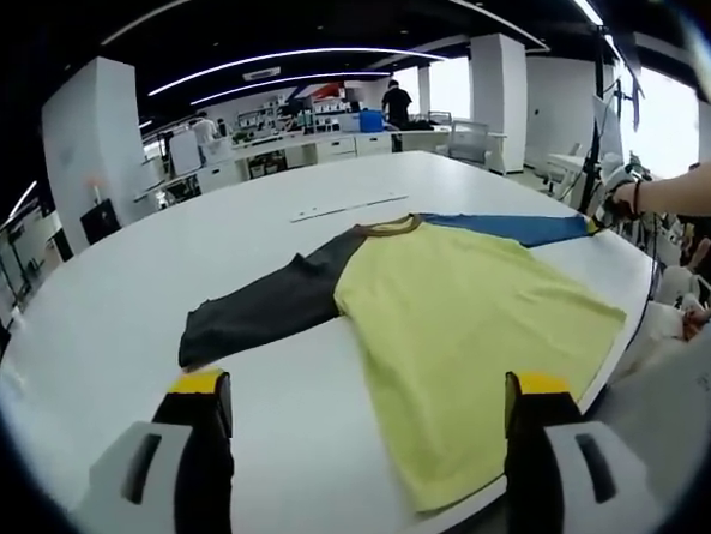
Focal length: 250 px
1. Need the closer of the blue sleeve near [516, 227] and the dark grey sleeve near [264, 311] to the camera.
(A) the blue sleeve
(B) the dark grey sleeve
(B)
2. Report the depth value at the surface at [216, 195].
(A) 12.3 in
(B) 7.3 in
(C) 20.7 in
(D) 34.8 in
(D)
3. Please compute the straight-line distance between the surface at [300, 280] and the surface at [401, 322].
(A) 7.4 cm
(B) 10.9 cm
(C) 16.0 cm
(C)
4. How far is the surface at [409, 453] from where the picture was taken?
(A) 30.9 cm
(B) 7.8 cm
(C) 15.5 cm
(C)
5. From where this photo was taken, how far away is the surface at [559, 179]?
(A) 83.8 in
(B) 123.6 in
(A)
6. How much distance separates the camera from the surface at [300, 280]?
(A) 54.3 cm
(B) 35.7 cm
(B)
